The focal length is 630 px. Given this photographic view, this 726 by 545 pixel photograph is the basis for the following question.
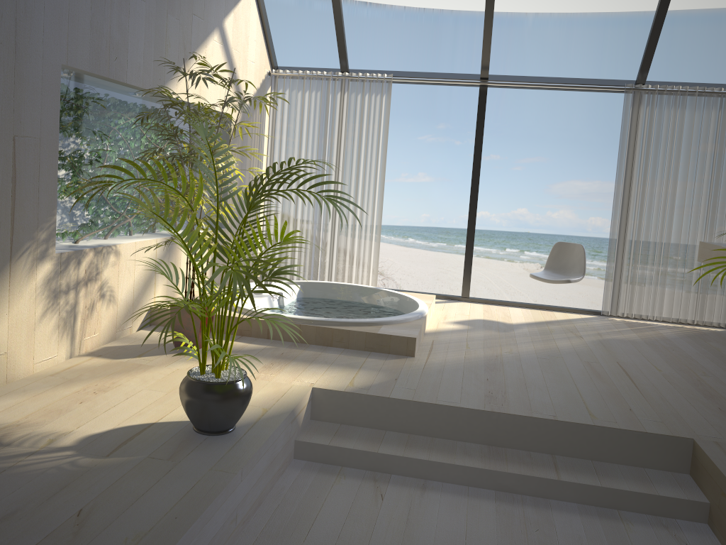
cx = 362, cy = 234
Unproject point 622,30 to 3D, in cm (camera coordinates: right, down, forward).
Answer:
(618, -484, 1492)

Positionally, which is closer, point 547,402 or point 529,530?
point 529,530

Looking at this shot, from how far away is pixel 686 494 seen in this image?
272 centimetres

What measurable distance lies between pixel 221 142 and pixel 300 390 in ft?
4.28

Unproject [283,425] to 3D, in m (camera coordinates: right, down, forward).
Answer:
(-0.35, 0.85, 2.79)

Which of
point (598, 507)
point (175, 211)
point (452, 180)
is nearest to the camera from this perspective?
point (175, 211)

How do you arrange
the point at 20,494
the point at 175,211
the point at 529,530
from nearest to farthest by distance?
the point at 20,494 < the point at 175,211 < the point at 529,530

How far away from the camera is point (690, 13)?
14347 mm

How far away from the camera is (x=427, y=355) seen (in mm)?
4023

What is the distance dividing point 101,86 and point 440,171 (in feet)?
42.7

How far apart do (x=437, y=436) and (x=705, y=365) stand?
89.1 inches

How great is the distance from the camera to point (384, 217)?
53.1ft

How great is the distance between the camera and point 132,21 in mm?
3774

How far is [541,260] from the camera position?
1581 cm

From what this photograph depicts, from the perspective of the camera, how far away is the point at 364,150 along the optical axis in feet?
19.9

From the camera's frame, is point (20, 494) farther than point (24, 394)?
No

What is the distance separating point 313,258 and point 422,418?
127 inches

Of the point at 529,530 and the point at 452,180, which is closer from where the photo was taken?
the point at 529,530

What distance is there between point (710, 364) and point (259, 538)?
3418 mm

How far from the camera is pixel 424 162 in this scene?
52.8 feet

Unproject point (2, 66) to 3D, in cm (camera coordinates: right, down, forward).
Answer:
(-161, -75, 280)

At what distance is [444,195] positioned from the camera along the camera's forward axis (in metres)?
16.1

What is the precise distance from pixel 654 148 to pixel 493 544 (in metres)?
4.26
